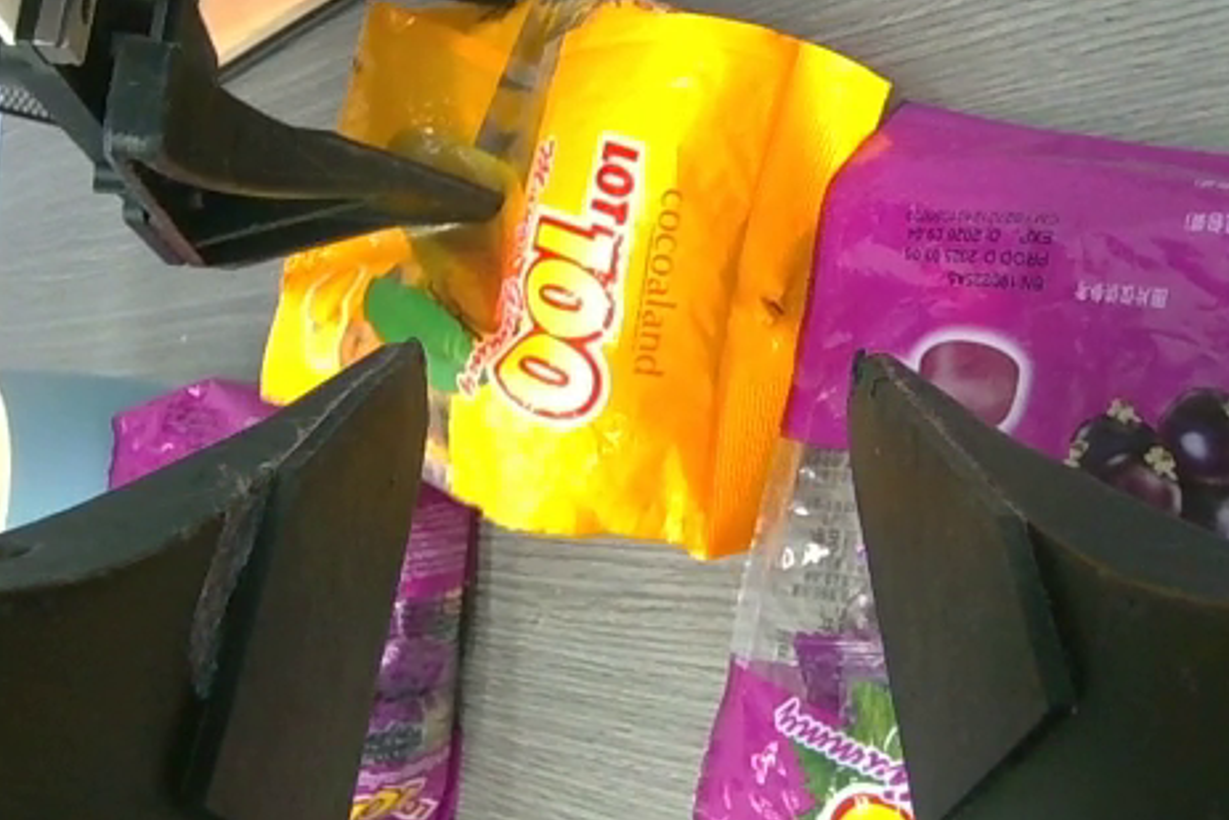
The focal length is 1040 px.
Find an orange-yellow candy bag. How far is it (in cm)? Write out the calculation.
Location: (664, 149)
Edge pixels: (485, 511), (641, 1)
Size in pixels = √((641 - 485)² + (511 - 1)²) = 533 px
True size ≈ 12.7 cm
Distance from the camera = focal length × true size / size in pixels = 1040 × 12.7 / 533 = 24.8 cm
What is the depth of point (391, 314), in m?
0.27
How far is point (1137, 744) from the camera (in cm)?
6.3
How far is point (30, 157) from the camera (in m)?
0.64
